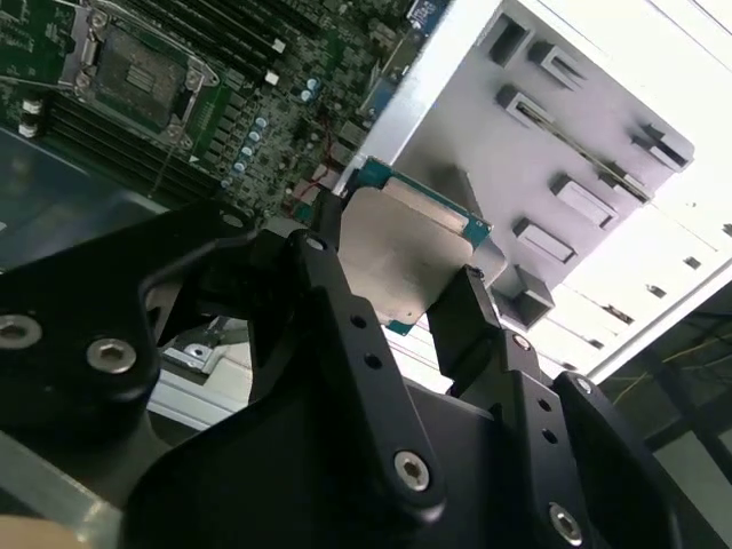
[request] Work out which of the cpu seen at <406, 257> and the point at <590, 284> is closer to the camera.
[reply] the cpu seen at <406, 257>
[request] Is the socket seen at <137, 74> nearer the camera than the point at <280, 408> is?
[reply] nope
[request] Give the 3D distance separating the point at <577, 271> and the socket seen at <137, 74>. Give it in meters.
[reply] Around 0.410 meters, point to point.
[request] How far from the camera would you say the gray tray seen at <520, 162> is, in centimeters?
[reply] 37.1 centimeters from the camera.
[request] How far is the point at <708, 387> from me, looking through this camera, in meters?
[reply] It's roughly 1.589 meters from the lens.
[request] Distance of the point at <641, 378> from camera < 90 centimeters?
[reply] nope
